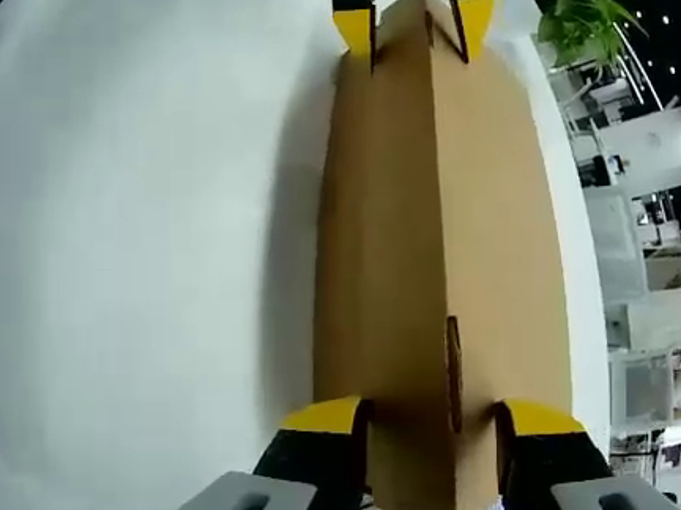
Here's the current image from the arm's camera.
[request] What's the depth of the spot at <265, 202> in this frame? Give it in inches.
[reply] about 7.0 inches
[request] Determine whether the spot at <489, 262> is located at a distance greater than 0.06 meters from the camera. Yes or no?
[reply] yes
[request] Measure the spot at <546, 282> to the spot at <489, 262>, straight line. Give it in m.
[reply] about 0.062 meters
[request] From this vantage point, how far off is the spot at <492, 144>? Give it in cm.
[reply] about 15.0 centimeters
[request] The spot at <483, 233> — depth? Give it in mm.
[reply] about 124 millimeters
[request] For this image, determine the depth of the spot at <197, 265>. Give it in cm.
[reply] about 14.9 centimeters
